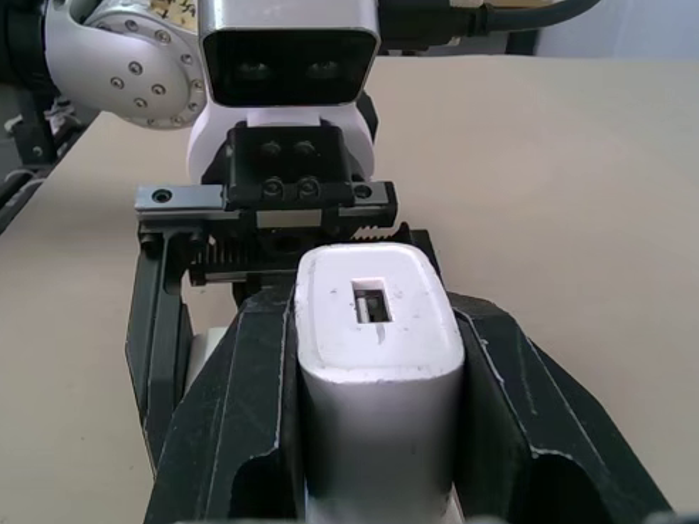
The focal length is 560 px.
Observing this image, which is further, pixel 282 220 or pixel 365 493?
pixel 282 220

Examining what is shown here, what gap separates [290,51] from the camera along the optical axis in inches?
5.23

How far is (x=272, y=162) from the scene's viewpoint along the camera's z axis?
16.0 centimetres

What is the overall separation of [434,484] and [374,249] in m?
0.037

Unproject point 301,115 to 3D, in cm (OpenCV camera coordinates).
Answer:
(-1.4, -4.4, 16.7)

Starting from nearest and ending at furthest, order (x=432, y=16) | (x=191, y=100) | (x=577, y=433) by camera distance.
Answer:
(x=577, y=433), (x=432, y=16), (x=191, y=100)

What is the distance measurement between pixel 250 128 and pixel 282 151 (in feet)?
0.038

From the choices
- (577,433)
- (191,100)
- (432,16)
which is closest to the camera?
(577,433)

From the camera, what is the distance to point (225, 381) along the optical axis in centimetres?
6.6

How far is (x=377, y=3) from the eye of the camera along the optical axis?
0.130 metres

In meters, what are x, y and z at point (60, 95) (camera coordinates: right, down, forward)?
(-0.129, -0.074, 0.240)

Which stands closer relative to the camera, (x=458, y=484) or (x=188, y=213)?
(x=458, y=484)

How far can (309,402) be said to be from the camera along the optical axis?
7.2cm

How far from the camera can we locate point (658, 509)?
0.190ft

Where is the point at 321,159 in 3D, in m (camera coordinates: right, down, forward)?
(-0.008, -0.030, 0.164)

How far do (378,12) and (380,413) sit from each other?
10.8 cm

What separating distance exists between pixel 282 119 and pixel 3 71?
144 mm

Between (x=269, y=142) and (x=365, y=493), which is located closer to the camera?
(x=365, y=493)

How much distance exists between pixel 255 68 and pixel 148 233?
0.054 metres

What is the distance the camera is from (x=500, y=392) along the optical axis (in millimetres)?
66

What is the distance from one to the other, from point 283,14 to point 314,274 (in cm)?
6.7

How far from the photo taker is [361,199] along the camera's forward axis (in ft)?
0.529

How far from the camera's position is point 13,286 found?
0.766 ft
